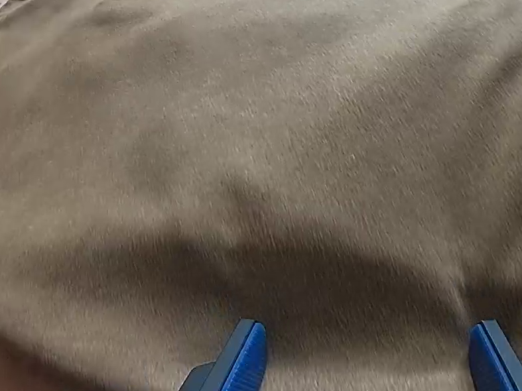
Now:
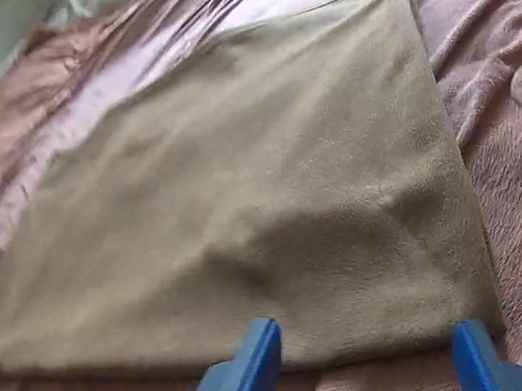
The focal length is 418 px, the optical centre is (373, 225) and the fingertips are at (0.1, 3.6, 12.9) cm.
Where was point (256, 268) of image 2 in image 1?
[245, 292]
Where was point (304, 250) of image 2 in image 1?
[331, 295]
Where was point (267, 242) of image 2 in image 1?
[272, 260]
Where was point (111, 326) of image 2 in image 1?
[4, 265]
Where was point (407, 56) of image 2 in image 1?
[521, 62]
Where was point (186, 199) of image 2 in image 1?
[155, 116]
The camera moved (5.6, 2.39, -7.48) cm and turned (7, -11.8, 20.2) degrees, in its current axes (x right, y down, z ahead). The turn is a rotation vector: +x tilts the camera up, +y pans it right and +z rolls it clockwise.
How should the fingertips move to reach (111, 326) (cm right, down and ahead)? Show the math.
In image 1: (4, 265)
Lens distortion: too large to triangulate
Depth by eye ≈ 27.0 cm
Right of the camera ≈ -20.3 cm
Down from the camera ≈ 7.8 cm
Offset = (right, down, depth) - fingertips = (-20.3, 7.8, 27.0) - (0.1, 3.6, 12.9) = (-20.4, 4.2, 14.1) cm
Would the fingertips close on that exact spot? no
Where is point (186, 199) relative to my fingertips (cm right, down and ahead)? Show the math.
In image 1: (155, 116)
Lens distortion: too large to triangulate
Depth by eye ≈ 31.0 cm
Right of the camera ≈ -14.9 cm
Down from the camera ≈ -2.1 cm
Offset = (right, down, depth) - fingertips = (-14.9, -2.1, 31.0) - (0.1, 3.6, 12.9) = (-15.0, -5.7, 18.1) cm
Would the fingertips close on that exact spot? no
